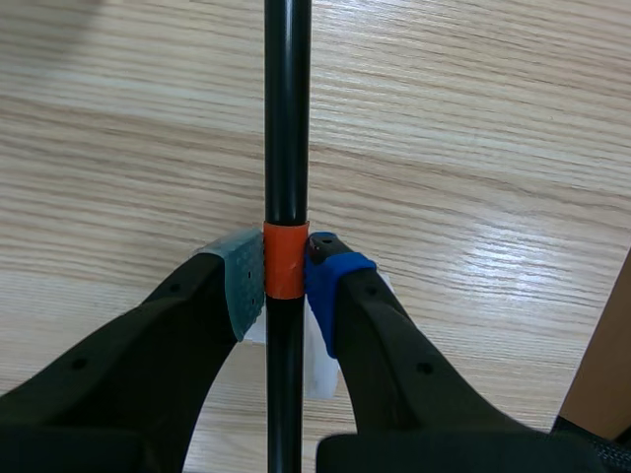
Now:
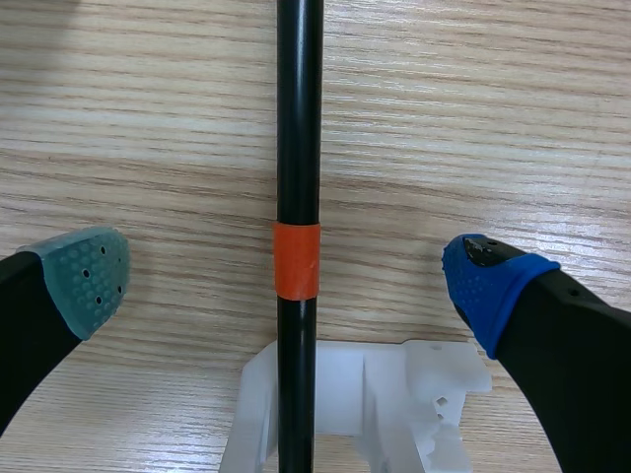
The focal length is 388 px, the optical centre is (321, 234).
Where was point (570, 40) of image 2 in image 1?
[454, 55]
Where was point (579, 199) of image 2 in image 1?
[462, 168]
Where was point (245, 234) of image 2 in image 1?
[219, 179]
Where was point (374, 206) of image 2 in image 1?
[316, 164]
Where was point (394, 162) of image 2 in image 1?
[331, 131]
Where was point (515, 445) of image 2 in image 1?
hidden
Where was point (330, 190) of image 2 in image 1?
hidden
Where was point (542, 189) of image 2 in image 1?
[437, 159]
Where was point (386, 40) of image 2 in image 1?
[328, 44]
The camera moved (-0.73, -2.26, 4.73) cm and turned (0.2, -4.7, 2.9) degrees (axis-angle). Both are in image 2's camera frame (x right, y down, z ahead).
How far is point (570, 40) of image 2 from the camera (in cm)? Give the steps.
Same point in image 1: (454, 55)
Lens distortion: small
Without the rotation = (454, 55) rotated by (-0.2, 4.7, -2.9) degrees = (481, 44)
Parallax in x = 481 - 570 = -89 px
Pixels from centre = 481 - 321 = 160 px
Depth = (focal length * move right - pixels from centre * move ahead) / parallax = (388 * (-0.73) - 160 * 4.73) / (-89) = (-283.24 - 756.8) / (-89) = -1040.04 / (-89) = 11.7 cm
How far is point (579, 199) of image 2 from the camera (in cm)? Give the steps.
Same point in image 1: (462, 168)
Lens distortion: small
Without the rotation = (462, 168) rotated by (-0.2, 4.7, -2.9) degrees = (495, 159)
Parallax in x = 495 - 579 = -84 px
Pixels from centre = 495 - 321 = 174 px
Depth = (focal length * move right - pixels from centre * move ahead) / parallax = (388 * (-0.73) - 174 * 4.73) / (-84) = (-283.24 - 823.02) / (-84) = -1106.26 / (-84) = 13.2 cm
